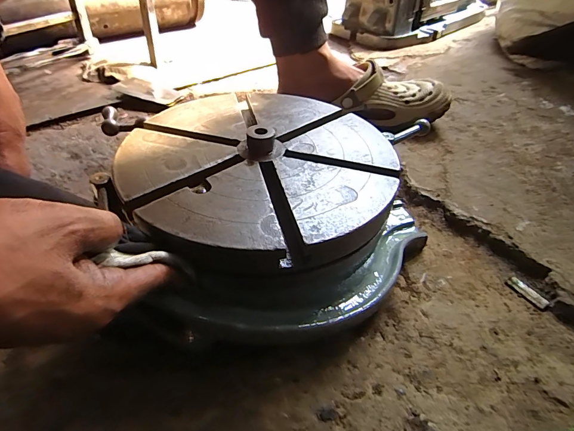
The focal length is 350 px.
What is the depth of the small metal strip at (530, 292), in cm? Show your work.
Opposite edges: (508, 278), (547, 307)
True size ≈ 4.8 cm
Apparent size = sqrt((547 - 508)^2 + (307 - 278)^2) = 49 px
Distance = focal length * true size / apparent size = 350 * 4.8 / 49 = 34.3 cm
